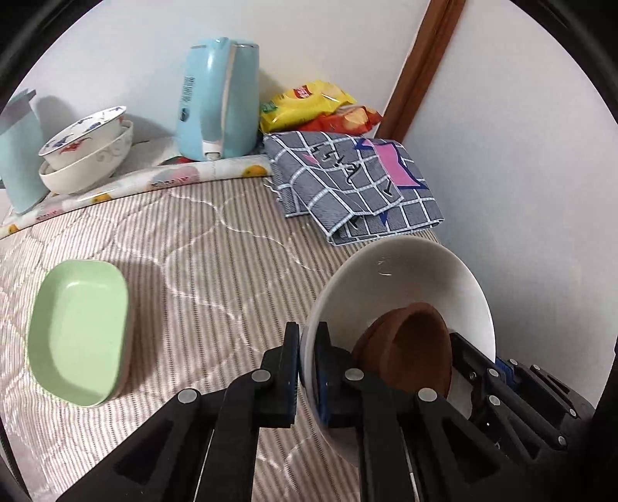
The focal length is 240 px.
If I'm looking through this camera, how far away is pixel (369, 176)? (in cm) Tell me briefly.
The z-distance from the camera to pixel (369, 176) is 34.4 cm.
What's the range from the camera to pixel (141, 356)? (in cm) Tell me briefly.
The camera is separated from pixel (141, 356) by 17.7 cm.
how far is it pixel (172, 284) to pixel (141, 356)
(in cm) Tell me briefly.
The Euclidean distance from pixel (172, 284) to pixel (141, 356) measures 8.5 cm.
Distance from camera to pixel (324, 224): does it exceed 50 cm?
no
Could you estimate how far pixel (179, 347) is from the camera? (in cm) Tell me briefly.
Pixel (179, 347) lies at roughly 19.4 cm from the camera.
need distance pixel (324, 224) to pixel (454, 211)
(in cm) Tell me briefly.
The segment joining pixel (324, 224) and pixel (454, 211) has a length of 37.2 cm.
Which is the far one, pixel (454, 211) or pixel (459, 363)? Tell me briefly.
Between pixel (454, 211) and pixel (459, 363), the greater distance from the camera belongs to pixel (454, 211).
